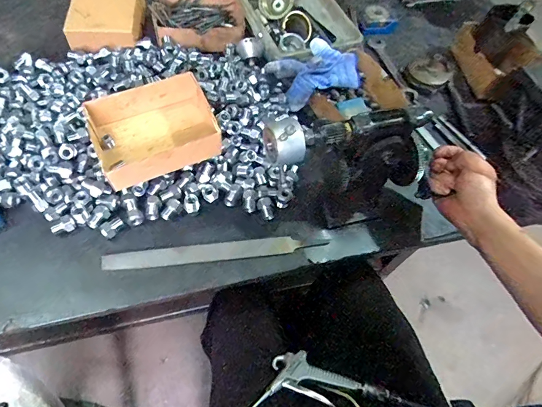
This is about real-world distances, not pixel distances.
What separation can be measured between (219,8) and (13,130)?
46.3 centimetres

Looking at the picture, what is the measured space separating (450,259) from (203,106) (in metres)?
0.931

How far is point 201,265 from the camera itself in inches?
18.86

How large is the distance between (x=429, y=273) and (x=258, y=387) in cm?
80.5

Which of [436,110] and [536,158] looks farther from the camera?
[436,110]

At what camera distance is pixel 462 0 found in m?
0.915

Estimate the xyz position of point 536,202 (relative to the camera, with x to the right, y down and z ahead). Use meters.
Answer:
(0.436, -0.001, 0.638)

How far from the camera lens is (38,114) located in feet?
1.696

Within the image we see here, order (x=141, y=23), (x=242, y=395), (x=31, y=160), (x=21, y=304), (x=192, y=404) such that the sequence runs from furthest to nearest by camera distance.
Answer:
1. (x=192, y=404)
2. (x=141, y=23)
3. (x=242, y=395)
4. (x=31, y=160)
5. (x=21, y=304)

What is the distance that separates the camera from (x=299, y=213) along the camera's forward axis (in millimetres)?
526

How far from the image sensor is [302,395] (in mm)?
522

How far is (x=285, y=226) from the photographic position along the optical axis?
0.518 metres

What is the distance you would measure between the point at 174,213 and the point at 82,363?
65.4 cm

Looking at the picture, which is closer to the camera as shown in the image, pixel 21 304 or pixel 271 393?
pixel 21 304

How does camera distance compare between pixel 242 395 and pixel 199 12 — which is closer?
pixel 242 395

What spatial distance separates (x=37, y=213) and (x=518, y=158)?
0.742 meters

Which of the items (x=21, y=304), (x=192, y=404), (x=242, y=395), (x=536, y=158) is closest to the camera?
(x=21, y=304)

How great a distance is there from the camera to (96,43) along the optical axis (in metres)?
0.616

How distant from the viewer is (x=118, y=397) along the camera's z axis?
0.891m

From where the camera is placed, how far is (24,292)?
0.423 m

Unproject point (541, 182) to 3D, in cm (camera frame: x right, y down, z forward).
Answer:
(42.6, -3.4, 61.3)

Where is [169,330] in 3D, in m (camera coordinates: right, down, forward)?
(-0.286, 0.353, 0.982)

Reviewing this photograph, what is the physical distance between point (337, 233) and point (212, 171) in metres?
0.202
